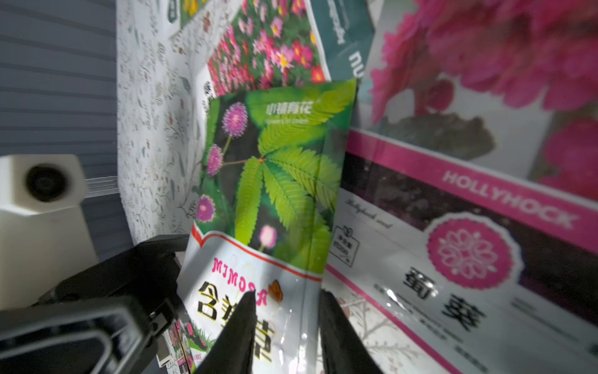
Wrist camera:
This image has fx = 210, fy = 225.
If this image were displayed normally, would the hollyhock packet at column 453, row 226 show up on the right or left half?
A. left
B. right
B
Placing cropped thumbnails of the green mimosa seed packet at column 278, row 168 and the hollyhock packet at column 453, row 226 side by side in their original left-to-right order, which would be at the right end, the hollyhock packet at column 453, row 226 or the green mimosa seed packet at column 278, row 168?
A. the hollyhock packet
B. the green mimosa seed packet
A
